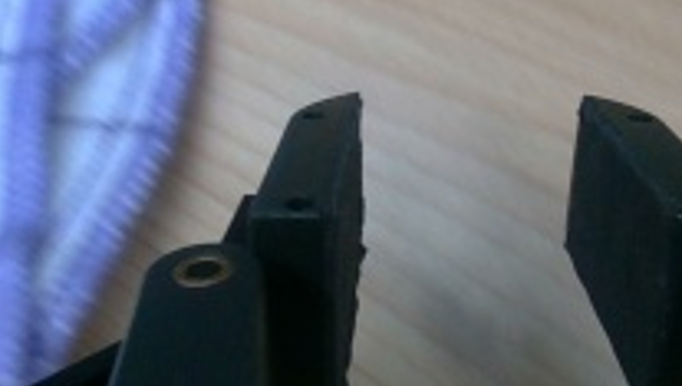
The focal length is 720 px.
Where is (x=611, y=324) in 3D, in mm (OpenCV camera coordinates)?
(33, 16, 87)

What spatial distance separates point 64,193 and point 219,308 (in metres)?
0.10

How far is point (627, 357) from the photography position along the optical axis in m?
0.08

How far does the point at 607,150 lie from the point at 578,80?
0.238ft

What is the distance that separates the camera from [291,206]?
0.08 metres

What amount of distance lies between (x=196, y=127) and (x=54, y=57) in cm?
3.3

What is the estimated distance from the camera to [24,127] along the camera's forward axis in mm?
151

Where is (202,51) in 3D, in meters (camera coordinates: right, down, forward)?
(-0.032, -0.033, 0.168)

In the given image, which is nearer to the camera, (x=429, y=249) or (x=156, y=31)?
(x=429, y=249)

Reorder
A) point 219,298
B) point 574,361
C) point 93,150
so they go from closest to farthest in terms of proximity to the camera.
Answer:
point 219,298 < point 574,361 < point 93,150

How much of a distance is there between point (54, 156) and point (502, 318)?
0.317 feet

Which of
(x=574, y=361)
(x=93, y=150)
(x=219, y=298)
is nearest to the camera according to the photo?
(x=219, y=298)

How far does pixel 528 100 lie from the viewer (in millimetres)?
152

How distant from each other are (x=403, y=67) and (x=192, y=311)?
4.12 inches

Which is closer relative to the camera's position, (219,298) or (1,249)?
(219,298)

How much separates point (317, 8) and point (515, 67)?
5.0 centimetres

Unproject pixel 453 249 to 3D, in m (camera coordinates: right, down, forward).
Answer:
(0.022, 0.011, 0.139)

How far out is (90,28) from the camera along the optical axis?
0.523ft

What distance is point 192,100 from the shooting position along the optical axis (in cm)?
16.1

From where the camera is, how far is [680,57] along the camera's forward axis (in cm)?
15.4

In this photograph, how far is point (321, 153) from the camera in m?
0.09

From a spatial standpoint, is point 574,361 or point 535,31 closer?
point 574,361

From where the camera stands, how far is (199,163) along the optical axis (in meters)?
0.15
